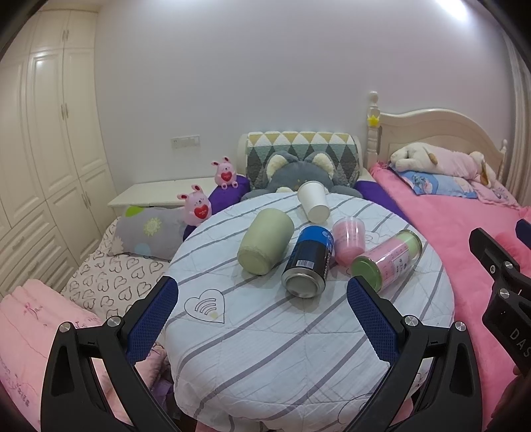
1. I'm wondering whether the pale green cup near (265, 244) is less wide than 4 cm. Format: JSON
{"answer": false}
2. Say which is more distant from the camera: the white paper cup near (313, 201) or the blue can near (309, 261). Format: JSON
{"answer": "white paper cup"}
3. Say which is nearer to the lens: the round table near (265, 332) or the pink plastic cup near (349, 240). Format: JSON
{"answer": "round table"}
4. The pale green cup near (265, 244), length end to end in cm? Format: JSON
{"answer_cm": 12.0}
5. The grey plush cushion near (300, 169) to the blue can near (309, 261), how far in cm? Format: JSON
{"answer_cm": 79.3}
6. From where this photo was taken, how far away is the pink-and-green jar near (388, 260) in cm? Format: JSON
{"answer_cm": 24.6}
